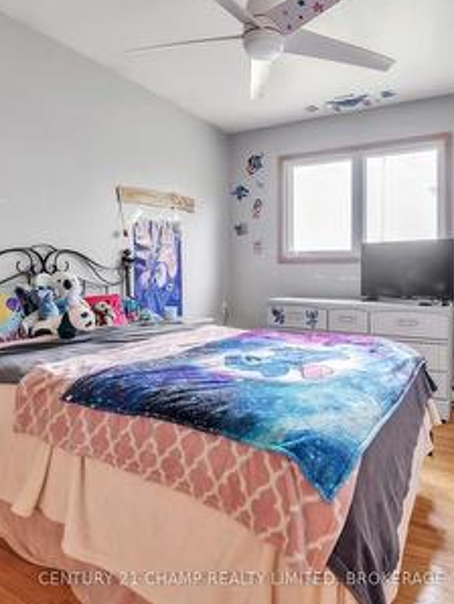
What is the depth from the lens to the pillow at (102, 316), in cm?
275.4
